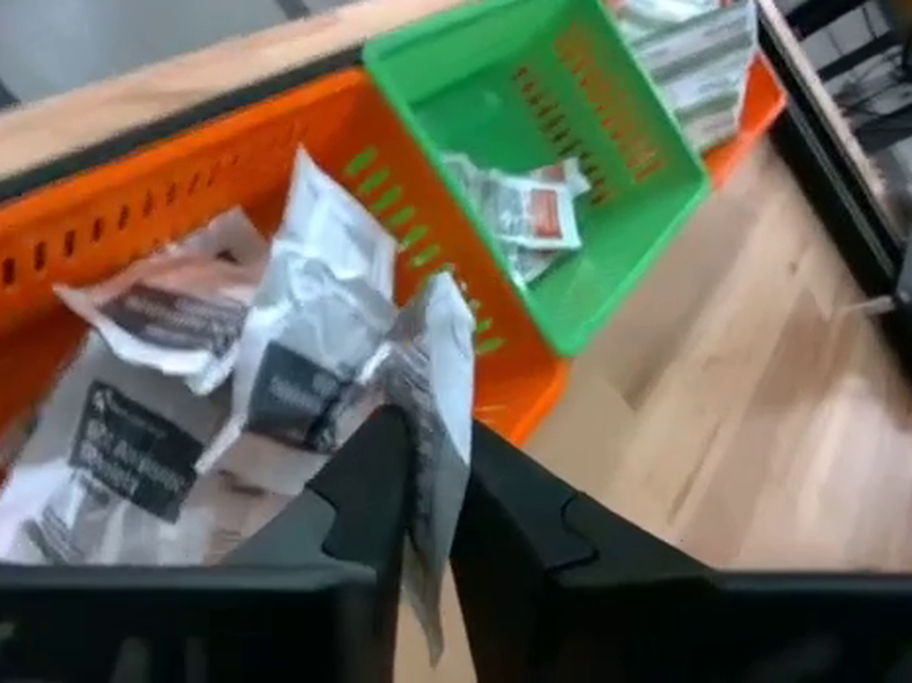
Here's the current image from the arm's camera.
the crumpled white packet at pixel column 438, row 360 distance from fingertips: 2.2 centimeters.
